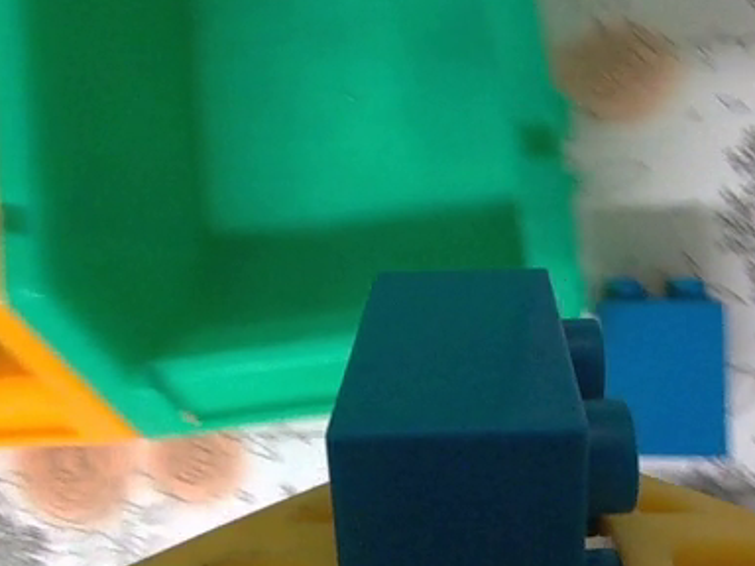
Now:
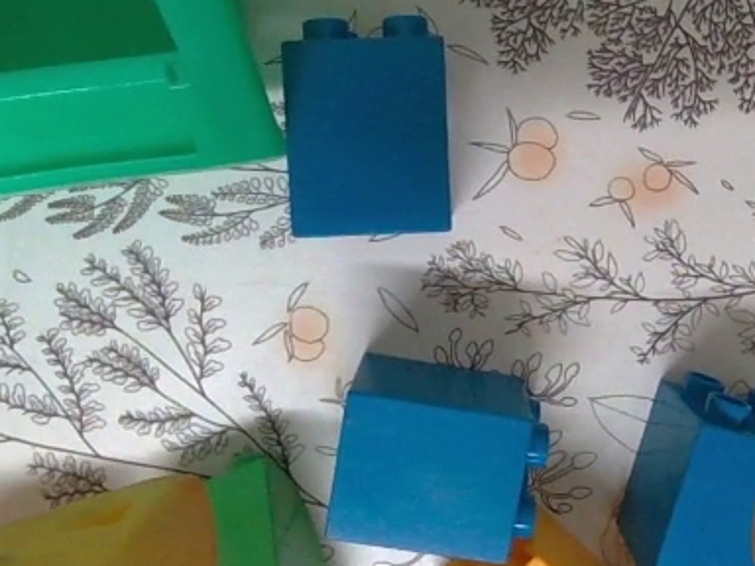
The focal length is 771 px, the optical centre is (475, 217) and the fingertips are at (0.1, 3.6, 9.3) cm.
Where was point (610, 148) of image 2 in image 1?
out of view
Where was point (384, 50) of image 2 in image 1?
[671, 309]
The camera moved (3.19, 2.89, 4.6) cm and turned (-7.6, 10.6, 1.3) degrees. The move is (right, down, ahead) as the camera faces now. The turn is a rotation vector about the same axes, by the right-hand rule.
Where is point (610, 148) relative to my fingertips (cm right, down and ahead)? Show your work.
In image 1: out of view, so can't triangulate
Depth by eye ≈ 18.3 cm
Right of the camera = (x - centre x) × depth / focal length = (610 - 475) × 18.3 / 771 = 3.2 cm
Down from the camera = (y - centre y) × depth / focal length = (148 - 217) × 18.3 / 771 = -1.6 cm
Offset = (right, down, depth) - fingertips = (3.2, -1.6, 18.3) - (0.1, 3.6, 9.3) = (3.1, -5.2, 9.0) cm
Would the fingertips close on that exact spot? no
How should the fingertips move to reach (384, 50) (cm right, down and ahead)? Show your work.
In image 1: (671, 309)
Lens distortion: small
Corrected for the turn = (671, 309) rotated by (7.6, -10.6, -1.3) degrees = (524, 202)
Shift in y = 202 - 50 = 152 px
Pixels from centre = 202 - 217 = -15 px
Depth = (focal length × move down - pixels from centre × move ahead) / shift = (771 × 2.89 - (-15) × 4.6) / 152 = (2228.19 - (-69)) / 152 = 2297.19 / 152 = 15.1 cm
Right of the camera = (x - centre x) × depth / focal length = (384 - 475) × 15.1 / 771 = -1.8 cm
Down from the camera = (y - centre y) × depth / focal length = (50 - 217) × 15.1 / 771 = -3.3 cm
Offset = (right, down, depth) - fingertips = (-1.8, -3.3, 15.1) - (0.1, 3.6, 9.3) = (-1.9, -6.9, 5.8) cm
Would the fingertips close on that exact spot? no
